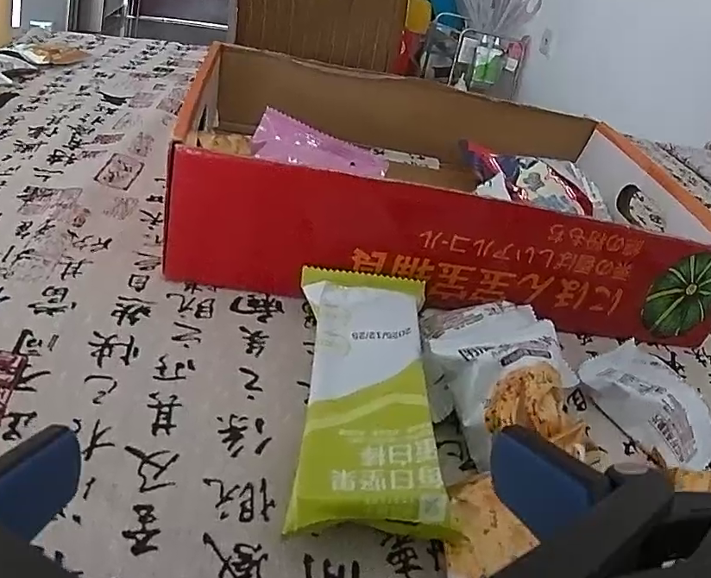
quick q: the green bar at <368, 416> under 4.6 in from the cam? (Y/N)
N

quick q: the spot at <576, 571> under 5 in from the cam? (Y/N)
Y

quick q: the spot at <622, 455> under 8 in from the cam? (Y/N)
N

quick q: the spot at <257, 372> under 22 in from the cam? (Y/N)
Y

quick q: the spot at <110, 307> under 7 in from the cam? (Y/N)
N

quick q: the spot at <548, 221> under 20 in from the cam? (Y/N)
Y

